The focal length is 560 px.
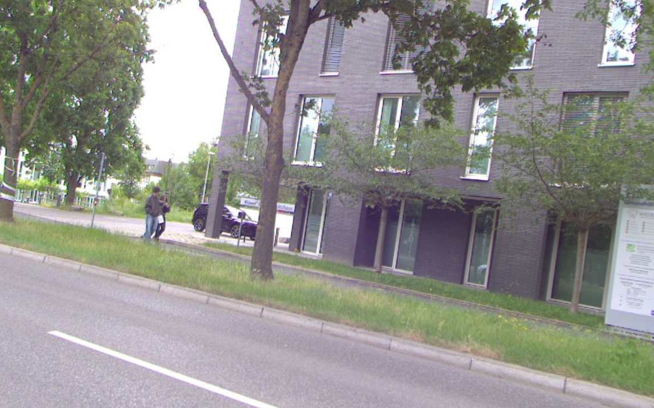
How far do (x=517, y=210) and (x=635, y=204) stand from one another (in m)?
2.97

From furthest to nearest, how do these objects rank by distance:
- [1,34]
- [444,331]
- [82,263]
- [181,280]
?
[1,34] → [82,263] → [181,280] → [444,331]

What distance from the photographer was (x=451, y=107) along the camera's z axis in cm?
1085

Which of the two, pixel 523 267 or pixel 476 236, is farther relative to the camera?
pixel 476 236

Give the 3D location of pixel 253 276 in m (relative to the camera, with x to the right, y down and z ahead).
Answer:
(-1.40, 1.34, 10.53)

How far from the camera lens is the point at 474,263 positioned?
1969cm

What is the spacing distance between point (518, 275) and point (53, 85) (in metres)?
14.3

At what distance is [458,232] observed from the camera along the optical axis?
65.1ft

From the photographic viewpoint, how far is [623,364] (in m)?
6.96

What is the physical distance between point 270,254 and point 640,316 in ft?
25.4

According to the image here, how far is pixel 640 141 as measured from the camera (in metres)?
14.3

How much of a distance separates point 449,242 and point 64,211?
21.2 m

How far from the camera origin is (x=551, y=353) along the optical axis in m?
7.04

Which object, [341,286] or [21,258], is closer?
[21,258]

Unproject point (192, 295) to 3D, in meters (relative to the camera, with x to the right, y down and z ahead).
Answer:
(-2.11, 1.38, 8.62)

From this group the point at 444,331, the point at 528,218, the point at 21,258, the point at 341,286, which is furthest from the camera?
the point at 528,218

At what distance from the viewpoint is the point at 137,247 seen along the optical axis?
1463 cm

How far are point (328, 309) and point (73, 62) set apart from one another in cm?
1220

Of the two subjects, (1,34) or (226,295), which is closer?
(226,295)

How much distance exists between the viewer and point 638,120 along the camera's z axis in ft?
48.5

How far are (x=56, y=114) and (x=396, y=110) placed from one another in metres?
22.5

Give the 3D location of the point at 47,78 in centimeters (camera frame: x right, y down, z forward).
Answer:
(-805, -348, 1560)

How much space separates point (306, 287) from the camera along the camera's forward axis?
393 inches
